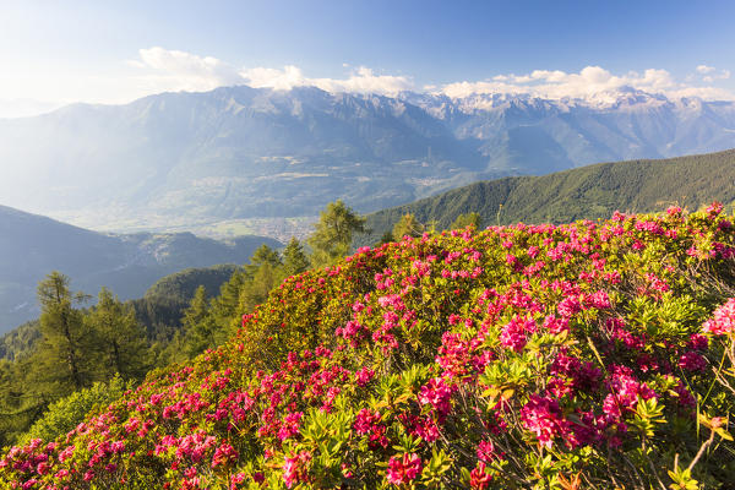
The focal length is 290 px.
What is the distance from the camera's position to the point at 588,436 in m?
2.02

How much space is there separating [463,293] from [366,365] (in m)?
2.44

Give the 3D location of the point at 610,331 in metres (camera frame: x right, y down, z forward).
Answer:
(2.81, 1.00, 3.37)

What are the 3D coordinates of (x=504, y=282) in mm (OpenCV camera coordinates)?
(2830, 774, 6039)

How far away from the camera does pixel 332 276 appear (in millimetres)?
8938

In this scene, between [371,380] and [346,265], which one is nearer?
[371,380]

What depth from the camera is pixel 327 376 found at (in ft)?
14.4

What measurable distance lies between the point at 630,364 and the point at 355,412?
10.1 feet

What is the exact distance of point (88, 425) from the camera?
7.41 metres

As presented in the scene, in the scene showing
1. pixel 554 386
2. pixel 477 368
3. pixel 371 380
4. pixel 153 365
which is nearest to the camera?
pixel 554 386

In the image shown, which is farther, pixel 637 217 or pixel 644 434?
pixel 637 217

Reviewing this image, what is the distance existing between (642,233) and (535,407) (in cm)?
584

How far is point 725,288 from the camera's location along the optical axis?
14.4 ft

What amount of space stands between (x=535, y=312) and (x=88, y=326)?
107ft

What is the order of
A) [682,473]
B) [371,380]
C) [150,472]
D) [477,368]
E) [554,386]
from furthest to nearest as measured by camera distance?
[150,472] > [371,380] > [477,368] > [554,386] > [682,473]

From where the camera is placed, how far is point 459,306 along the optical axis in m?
5.73

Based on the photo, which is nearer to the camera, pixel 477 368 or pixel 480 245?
pixel 477 368

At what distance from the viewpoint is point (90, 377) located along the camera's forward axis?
23000 millimetres

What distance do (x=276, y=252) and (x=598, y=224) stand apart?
39052 mm

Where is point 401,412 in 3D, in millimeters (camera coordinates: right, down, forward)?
(341, 1691, 2947)

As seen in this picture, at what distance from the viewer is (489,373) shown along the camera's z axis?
221cm

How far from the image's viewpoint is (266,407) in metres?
5.45

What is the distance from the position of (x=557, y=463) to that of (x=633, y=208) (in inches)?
232
